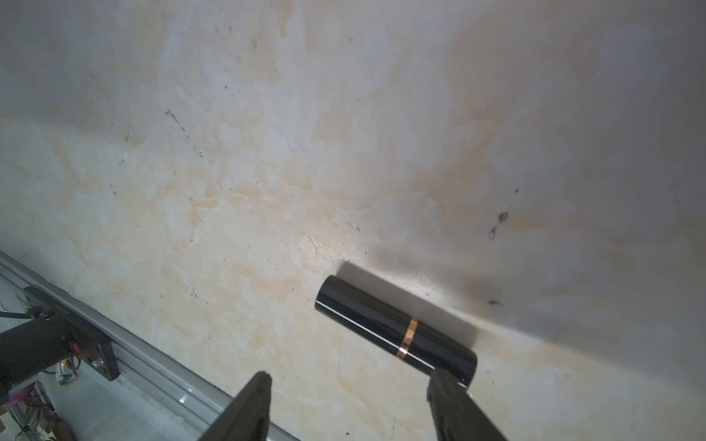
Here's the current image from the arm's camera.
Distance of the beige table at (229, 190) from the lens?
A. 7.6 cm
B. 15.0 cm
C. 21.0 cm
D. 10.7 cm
B. 15.0 cm

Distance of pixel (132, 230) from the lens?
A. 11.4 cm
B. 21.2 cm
B. 21.2 cm

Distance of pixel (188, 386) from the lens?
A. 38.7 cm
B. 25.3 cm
B. 25.3 cm

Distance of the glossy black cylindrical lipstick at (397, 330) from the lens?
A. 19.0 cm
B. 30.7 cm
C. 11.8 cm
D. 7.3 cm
C. 11.8 cm

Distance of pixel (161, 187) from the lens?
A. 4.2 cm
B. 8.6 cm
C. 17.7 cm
C. 17.7 cm

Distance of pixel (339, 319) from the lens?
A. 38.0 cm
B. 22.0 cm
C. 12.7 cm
C. 12.7 cm

